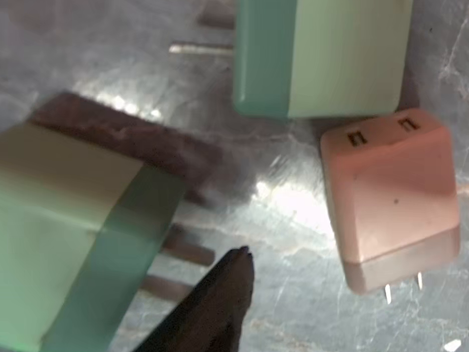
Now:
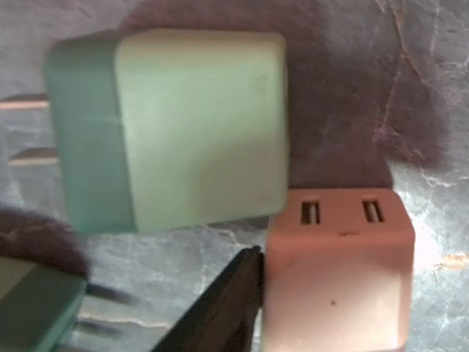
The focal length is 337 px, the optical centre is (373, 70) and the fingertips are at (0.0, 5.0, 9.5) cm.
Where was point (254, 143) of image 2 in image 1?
[387, 49]
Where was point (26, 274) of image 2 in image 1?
[141, 166]
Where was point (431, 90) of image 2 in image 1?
out of view
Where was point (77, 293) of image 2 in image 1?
[182, 191]
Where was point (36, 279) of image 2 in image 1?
[151, 172]
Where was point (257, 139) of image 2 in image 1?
[390, 46]
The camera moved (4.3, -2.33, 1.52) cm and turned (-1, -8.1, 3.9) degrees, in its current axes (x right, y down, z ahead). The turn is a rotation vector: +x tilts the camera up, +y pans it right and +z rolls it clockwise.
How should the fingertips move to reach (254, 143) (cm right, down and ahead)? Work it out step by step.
In image 1: (387, 49)
Lens distortion: small
With the camera's turn undone = (387, 49) rotated by (1, 8.1, -3.9) degrees = (434, 40)
Parallax in x = 434 - 254 = 180 px
Pixels from centre = 434 - 373 = 61 px
Depth = (focal length × move right - pixels from centre × move ahead) / parallax = (337 × 4.3 - 61 × 1.52) / 180 = (1449.1 - 92.72) / 180 = 1356.38 / 180 = 7.5 cm
Right of the camera = (x - centre x) × depth / focal length = (254 - 373) × 7.5 / 337 = -2.6 cm
Down from the camera = (y - centre y) × depth / focal length = (143 - 70) × 7.5 / 337 = 1.6 cm
From the fingertips = (right, down, depth) - fingertips = (-2.6, 1.6, 7.5) - (0.0, 5.0, 9.5) = (-2.6, -3.4, -2.0) cm
Is that point where the fingertips would close? no
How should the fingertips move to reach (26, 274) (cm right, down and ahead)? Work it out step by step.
In image 1: (141, 166)
Lens distortion: small
With the camera's turn undone = (141, 166) rotated by (1, 8.1, -3.9) degrees = (212, 165)
Parallax in x = 212 - 26 = 186 px
Pixels from centre = 212 - 373 = -161 px
Depth = (focal length × move right - pixels from centre × move ahead) / parallax = (337 × 4.3 - (-161) × 1.52) / 186 = (1449.1 - (-244.72)) / 186 = 1693.82 / 186 = 9.1 cm
Right of the camera ≈ -9.4 cm
Down from the camera ≈ 5.2 cm
From the fingertips = (right, down, depth) - fingertips = (-9.4, 5.2, 9.1) - (0.0, 5.0, 9.5) = (-9.4, 0.2, -0.4) cm
Is that point where the fingertips would close? no
